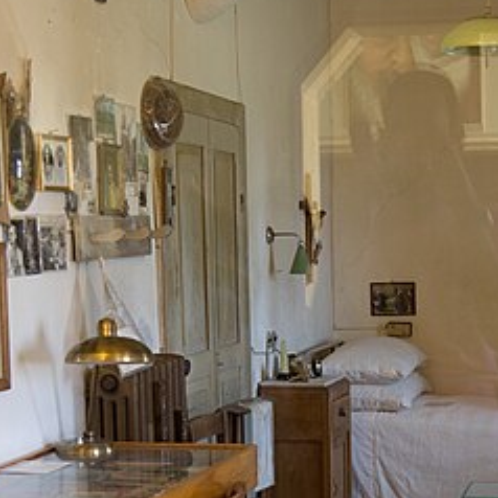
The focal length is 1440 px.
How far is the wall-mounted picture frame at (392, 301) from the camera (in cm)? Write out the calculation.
Opposite edges: (369, 298), (416, 298)
Actual size: about 20.1 cm
Apparent size = 416 - 369 = 47 px
Depth = focal length * actual size / apparent size = 1440 * 20.1 / 47 = 615.8 cm
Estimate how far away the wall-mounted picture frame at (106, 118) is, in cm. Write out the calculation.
Opposite edges: (106, 94), (105, 140)
Actual size: about 12.7 cm
Apparent size = sqrt((106 - 105)^2 + (140 - 94)^2) = 46 px
Depth = focal length * actual size / apparent size = 1440 * 12.7 / 46 = 397.6 cm
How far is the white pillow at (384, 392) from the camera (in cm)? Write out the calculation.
Opposite edges: (350, 400), (427, 386)
Actual size: about 31.3 cm
Apparent size = sqrt((427 - 350)^2 + (400 - 386)^2) = 78 px
Depth = focal length * actual size / apparent size = 1440 * 31.3 / 78 = 577.8 cm
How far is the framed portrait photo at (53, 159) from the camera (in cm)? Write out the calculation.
Opposite edges: (53, 133), (56, 192)
Actual size: about 14.9 cm
Apparent size = sqrt((56 - 53)^2 + (192 - 133)^2) = 59 px
Depth = focal length * actual size / apparent size = 1440 * 14.9 / 59 = 363.7 cm
